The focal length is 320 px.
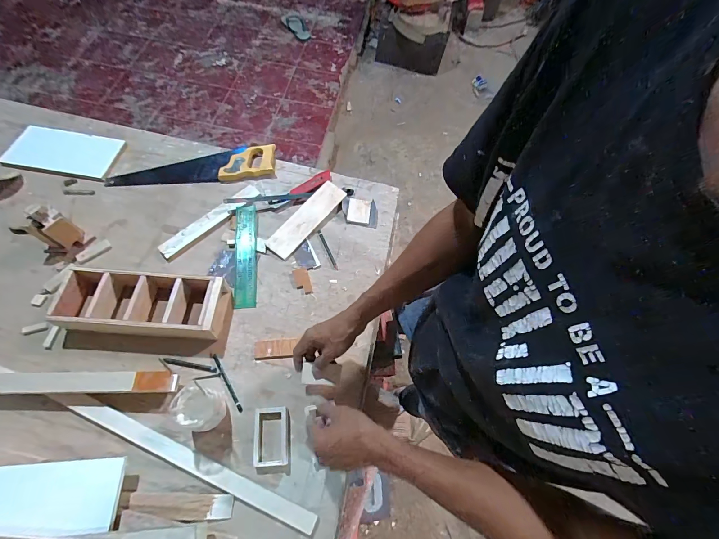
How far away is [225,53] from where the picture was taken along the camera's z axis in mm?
2062

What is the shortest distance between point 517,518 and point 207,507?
461 millimetres

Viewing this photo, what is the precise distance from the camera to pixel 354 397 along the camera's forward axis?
627 mm

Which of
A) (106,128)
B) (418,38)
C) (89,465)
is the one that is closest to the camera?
(89,465)

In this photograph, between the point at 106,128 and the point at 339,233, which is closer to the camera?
the point at 339,233

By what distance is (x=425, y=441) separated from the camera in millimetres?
1214

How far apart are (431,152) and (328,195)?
49.72 inches

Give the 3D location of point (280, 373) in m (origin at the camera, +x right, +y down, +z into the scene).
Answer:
(-0.154, 0.202, 0.622)

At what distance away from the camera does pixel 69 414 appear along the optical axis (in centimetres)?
56.3

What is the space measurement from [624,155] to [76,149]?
1.149 meters

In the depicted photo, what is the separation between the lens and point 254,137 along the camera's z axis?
68.50 inches

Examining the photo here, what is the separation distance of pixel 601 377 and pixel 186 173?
93.1cm

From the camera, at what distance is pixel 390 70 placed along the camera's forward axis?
211.1 centimetres

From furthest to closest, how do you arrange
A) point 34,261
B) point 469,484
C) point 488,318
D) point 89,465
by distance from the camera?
point 34,261 → point 89,465 → point 469,484 → point 488,318

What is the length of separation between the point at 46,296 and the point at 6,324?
3.14 inches

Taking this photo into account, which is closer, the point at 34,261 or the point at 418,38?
the point at 34,261

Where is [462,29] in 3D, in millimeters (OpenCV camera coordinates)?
(739, -1723, 2301)

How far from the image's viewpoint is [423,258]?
455 mm

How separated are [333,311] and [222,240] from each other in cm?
31.1

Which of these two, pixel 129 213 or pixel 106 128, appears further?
pixel 106 128

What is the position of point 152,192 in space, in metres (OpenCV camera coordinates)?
(-0.515, -0.191, 0.796)

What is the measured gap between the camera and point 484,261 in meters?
0.321

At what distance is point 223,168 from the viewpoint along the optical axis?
0.815 m
